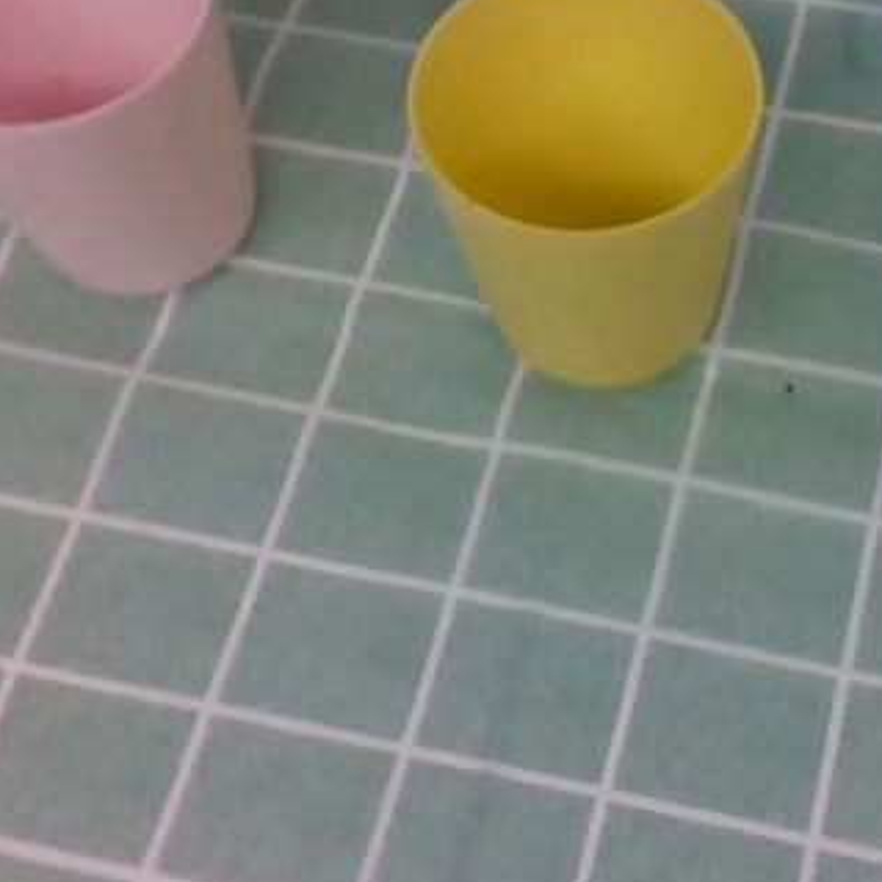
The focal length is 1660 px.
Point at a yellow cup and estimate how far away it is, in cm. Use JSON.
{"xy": [590, 170], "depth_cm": 43.6}
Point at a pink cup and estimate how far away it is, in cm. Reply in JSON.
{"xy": [64, 70], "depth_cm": 43.9}
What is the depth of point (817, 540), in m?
0.413
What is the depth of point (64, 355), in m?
0.440
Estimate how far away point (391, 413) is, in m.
0.430
